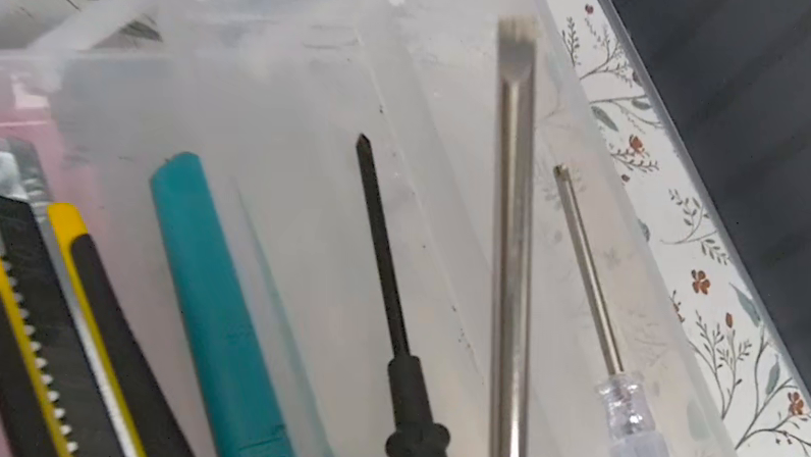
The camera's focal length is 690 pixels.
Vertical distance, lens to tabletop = 27.7 centimeters
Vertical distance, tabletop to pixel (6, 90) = 9.2 centimeters
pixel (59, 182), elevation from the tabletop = 8.1 centimeters
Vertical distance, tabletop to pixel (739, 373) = 0.0 centimeters
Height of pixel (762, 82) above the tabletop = 3.4 centimeters
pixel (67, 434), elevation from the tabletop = 9.0 centimeters
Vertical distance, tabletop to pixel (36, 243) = 8.7 centimeters
